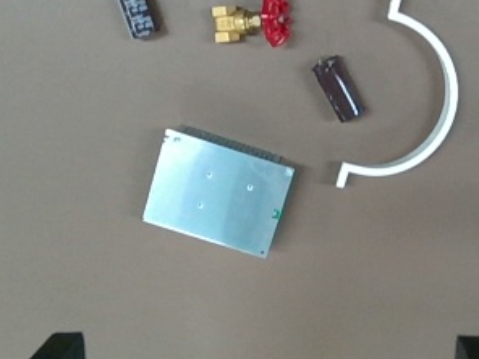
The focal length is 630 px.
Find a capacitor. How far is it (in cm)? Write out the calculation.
Location: (340, 88)
Opposite edges: (324, 58), (354, 121)
Apparent size = sqrt((354 - 324)^2 + (121 - 58)^2) = 70 px
Physical size: about 6.8 cm
Distance = focal length * physical size / apparent size = 630 * 6.8 / 70 = 61.2 cm
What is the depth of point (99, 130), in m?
0.646
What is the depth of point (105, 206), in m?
0.663
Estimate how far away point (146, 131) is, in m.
0.646
